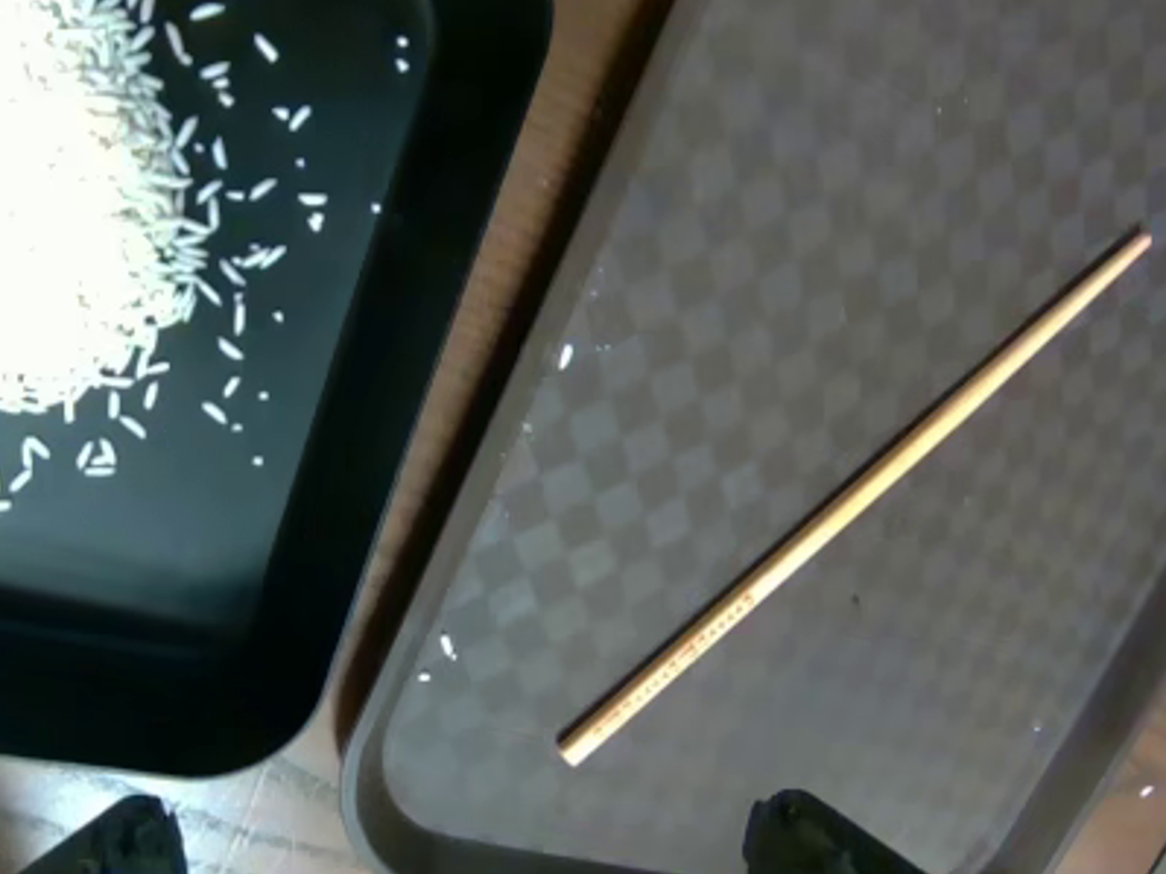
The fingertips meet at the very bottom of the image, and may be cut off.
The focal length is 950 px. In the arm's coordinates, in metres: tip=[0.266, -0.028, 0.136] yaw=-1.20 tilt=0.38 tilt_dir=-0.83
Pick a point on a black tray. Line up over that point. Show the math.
Black tray: at (115, 638)
Spot straight below the gripper: (240, 462)
Gap right in the image ≈ -0.032 m
Gap up in the image ≈ -0.042 m
Image right, in the arm's axes = (cos(yaw), sin(yaw)) = (cos(-1.20), sin(-1.20)) = (0.362, -0.932)
Image up, in the arm's axes = (-sin(yaw), cos(yaw)) = (0.932, 0.362)
Move = gap right × image right + gap up × image up = -0.032 × (0.362, -0.932) + (-0.042) × (0.932, 0.362) = (-0.051, 0.015) m
New position = tip + move = (0.266, -0.028) + (-0.051, 0.015) = (0.215, -0.013) m
Length of the move = √((-0.051)² + 0.015²) = 0.053 m
Lined up before the move (within 0.02 m)? 0.053 ≥ 0.02, so no
